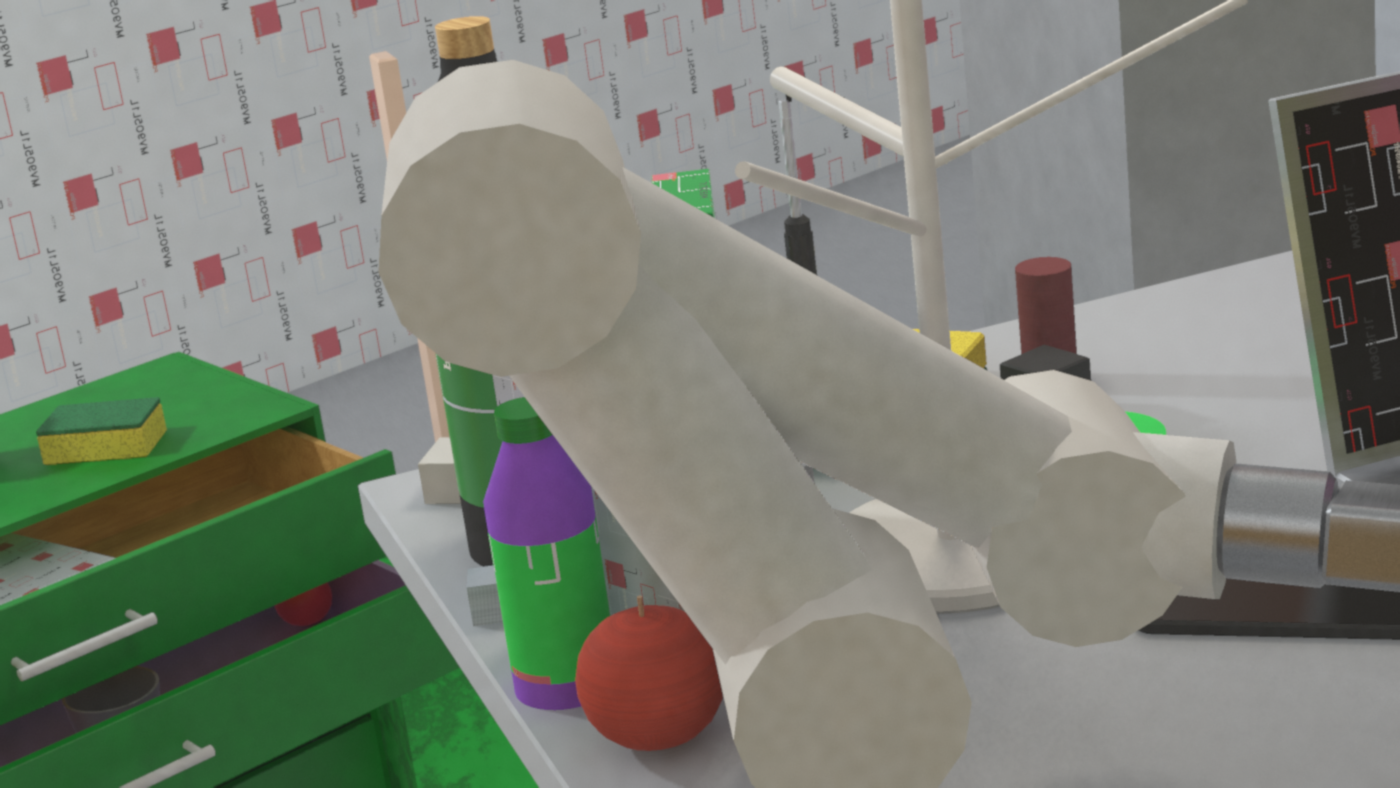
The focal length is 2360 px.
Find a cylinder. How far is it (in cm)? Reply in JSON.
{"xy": [1046, 304], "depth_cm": 149.1}
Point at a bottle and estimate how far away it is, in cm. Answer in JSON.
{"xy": [543, 557], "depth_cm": 116.6}
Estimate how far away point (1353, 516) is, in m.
0.97
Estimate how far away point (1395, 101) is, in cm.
131.5
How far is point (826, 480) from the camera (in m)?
1.43
